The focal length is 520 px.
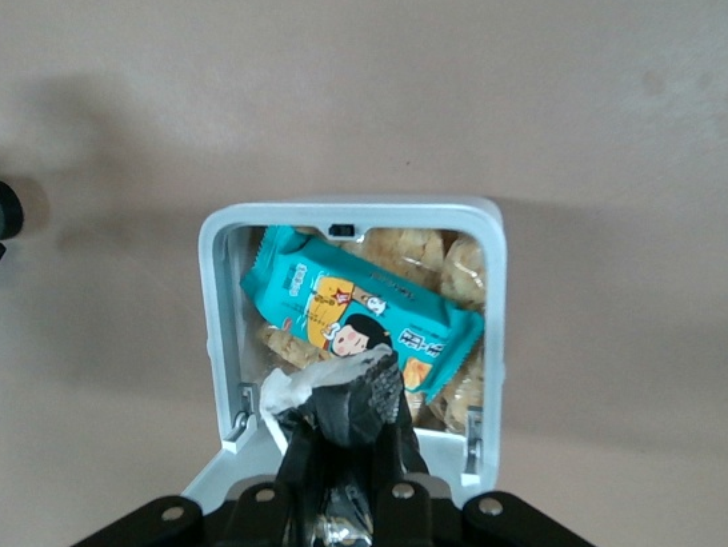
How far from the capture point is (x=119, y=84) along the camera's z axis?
0.383m

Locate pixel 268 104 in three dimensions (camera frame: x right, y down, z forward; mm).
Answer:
(-65, -116, 355)

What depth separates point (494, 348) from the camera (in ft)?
0.744

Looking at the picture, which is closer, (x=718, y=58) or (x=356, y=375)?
(x=356, y=375)

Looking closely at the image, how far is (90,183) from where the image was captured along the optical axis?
1.347ft

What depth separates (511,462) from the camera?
365 millimetres

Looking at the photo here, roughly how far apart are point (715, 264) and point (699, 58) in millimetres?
120

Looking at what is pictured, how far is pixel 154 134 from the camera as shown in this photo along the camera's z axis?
385 millimetres

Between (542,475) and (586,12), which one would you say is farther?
(542,475)

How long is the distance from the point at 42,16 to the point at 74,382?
0.982ft

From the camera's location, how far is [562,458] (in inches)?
13.94

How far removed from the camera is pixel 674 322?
0.313 meters

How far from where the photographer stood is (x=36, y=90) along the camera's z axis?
1.328 ft

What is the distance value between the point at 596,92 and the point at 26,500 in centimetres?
61.6

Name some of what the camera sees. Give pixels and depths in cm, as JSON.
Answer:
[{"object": "black wrapper", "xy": [351, 402], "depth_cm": 14.2}, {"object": "teal snack packet", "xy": [358, 316], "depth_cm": 25.0}]

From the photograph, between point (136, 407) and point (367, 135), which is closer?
point (367, 135)

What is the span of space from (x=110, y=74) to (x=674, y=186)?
0.394 meters

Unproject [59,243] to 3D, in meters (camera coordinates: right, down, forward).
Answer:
(-0.253, -0.025, 0.433)
